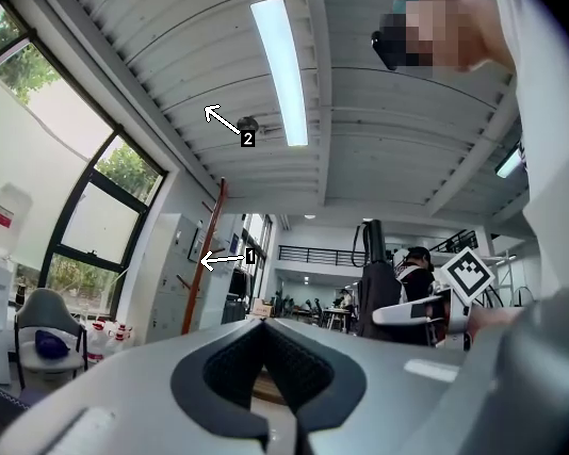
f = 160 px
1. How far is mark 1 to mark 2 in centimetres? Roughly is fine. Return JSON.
{"estimate_cm": 176}
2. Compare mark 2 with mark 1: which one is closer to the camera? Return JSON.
{"estimate": "mark 1"}
